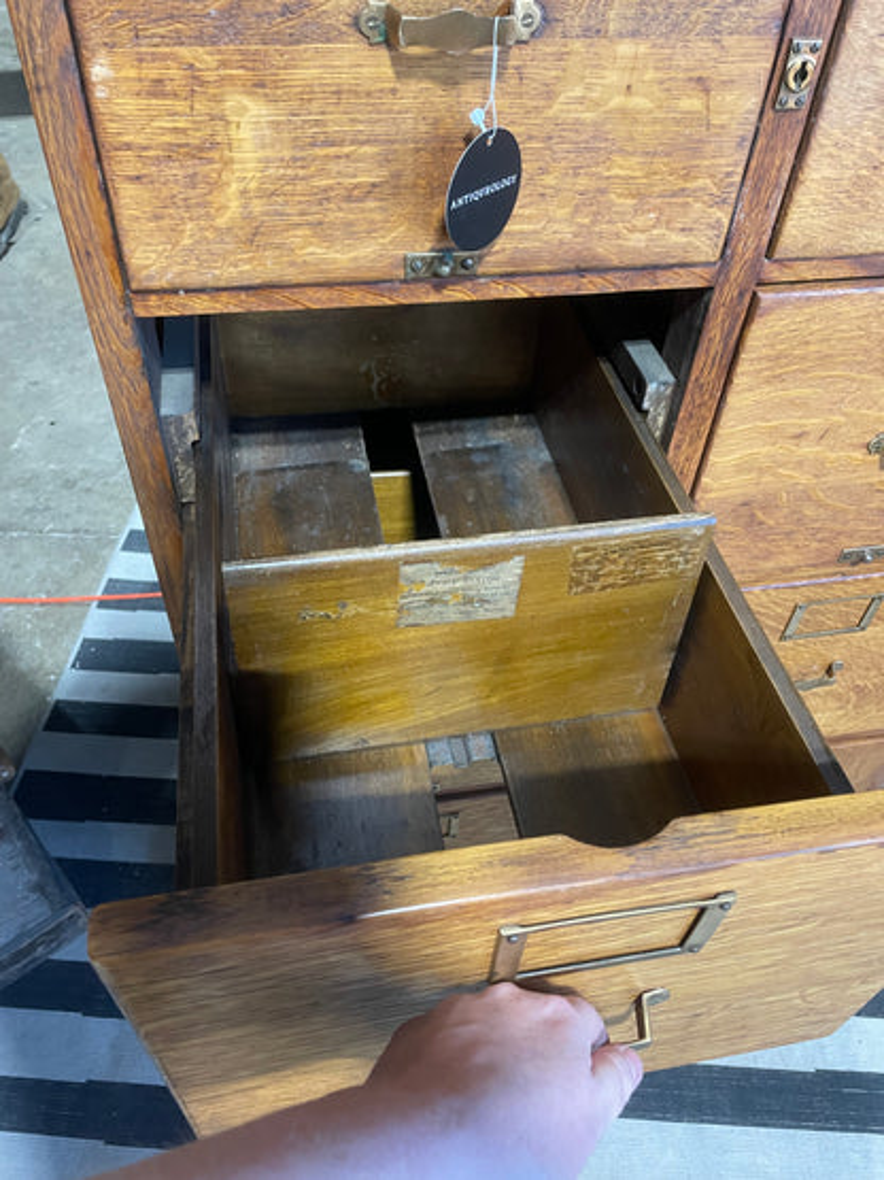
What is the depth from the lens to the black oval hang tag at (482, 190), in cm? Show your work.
Edge pixels: (504, 128), (463, 252)
True size across the view ≈ 7.7 cm
Apparent size = sqrt((504 - 463)^2 + (252 - 128)^2) = 131 px
Focal length ≈ 880 px
Distance = focal length * true size / apparent size = 880 * 7.7 / 131 = 51.7 cm
